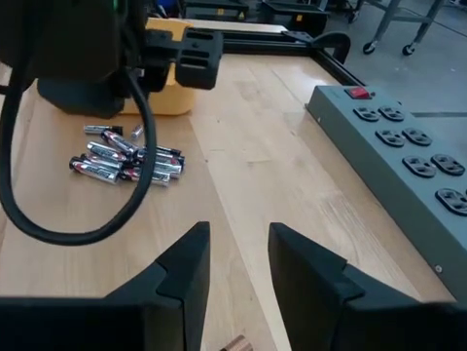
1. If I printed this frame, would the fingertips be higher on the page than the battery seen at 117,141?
No.
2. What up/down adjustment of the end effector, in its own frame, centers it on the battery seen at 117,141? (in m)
Move 0.026 m down.
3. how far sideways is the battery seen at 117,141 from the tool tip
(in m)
Something like 0.111 m left.
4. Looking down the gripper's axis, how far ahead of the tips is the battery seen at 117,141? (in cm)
About 23.0 cm, forward only.
